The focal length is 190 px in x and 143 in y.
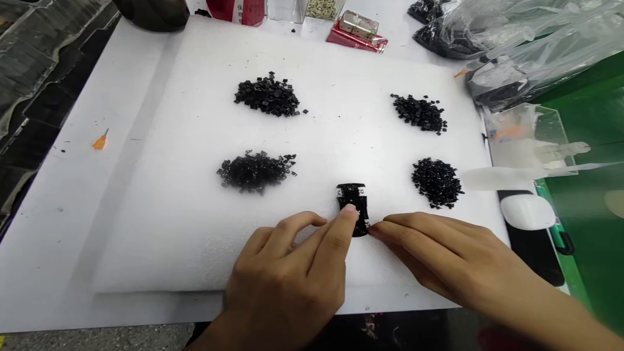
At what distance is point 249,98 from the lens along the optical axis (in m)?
0.20

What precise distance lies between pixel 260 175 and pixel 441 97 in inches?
11.90

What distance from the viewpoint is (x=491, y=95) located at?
293 mm

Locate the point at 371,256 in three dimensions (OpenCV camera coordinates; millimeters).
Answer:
(58, 107, 195)

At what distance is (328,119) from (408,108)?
4.45 inches

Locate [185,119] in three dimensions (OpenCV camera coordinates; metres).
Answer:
(-0.130, -0.076, 0.180)

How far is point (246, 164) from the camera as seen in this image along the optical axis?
0.567ft

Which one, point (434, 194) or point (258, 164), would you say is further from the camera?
point (434, 194)

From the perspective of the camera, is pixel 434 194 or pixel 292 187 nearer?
pixel 292 187

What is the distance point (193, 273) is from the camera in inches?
5.97

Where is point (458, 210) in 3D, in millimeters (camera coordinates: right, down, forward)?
(171, 54, 238)

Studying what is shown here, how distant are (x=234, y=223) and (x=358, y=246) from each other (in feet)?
0.41

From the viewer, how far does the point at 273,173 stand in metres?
0.18

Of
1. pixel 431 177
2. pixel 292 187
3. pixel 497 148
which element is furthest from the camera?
pixel 497 148

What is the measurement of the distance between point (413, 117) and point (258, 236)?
0.26 metres

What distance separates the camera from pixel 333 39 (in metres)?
0.28

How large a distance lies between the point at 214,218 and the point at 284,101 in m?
0.18

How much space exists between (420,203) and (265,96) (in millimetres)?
238

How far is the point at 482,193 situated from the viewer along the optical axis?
0.857 feet

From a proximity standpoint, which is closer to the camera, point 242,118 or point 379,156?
point 242,118

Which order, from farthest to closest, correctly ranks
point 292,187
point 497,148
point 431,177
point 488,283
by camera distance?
point 497,148
point 431,177
point 292,187
point 488,283

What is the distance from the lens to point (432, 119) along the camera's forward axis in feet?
0.86

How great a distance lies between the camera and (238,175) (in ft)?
0.56
